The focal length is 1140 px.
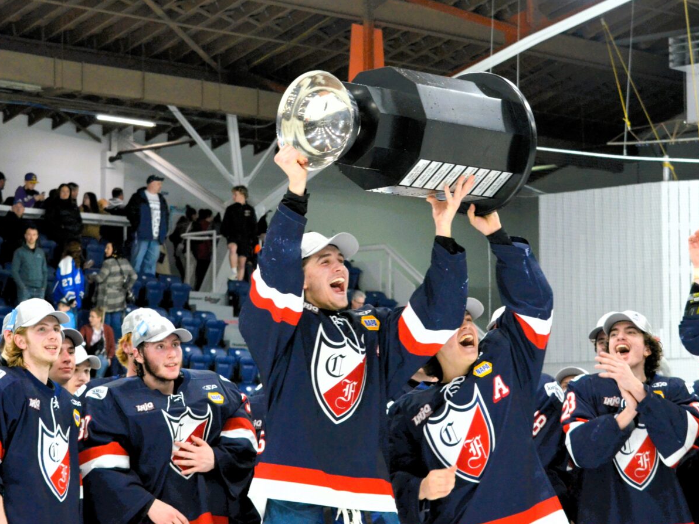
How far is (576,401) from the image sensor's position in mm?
5034

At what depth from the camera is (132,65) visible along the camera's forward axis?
1660 centimetres

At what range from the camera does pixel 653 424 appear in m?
4.81

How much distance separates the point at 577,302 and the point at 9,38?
27.8 ft

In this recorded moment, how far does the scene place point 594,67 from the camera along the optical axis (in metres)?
17.8

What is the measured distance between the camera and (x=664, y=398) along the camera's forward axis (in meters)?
4.96

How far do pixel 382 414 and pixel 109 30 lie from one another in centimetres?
1321

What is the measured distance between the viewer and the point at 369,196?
20786mm

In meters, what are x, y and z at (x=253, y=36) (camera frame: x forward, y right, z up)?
(15.85, -1.34, 3.15)

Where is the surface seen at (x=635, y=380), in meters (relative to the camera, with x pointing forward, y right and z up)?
(4.64, 1.17, -0.49)

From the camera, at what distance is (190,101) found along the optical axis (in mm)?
16685

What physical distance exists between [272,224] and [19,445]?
6.09 ft

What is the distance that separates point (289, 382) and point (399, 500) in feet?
2.18

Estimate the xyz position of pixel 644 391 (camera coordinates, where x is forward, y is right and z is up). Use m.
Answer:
(4.75, 1.24, -0.54)

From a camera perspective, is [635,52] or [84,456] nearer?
[84,456]

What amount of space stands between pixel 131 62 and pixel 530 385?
44.0ft

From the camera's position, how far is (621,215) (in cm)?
1319

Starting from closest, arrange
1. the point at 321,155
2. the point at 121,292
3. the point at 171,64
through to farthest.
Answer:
the point at 321,155
the point at 121,292
the point at 171,64

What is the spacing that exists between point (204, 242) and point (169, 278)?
5.87 ft

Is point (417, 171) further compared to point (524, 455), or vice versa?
point (524, 455)

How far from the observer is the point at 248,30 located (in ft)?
52.5

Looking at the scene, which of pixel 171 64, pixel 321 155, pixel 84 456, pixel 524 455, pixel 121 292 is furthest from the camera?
pixel 171 64

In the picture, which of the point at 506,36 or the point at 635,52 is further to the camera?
the point at 635,52
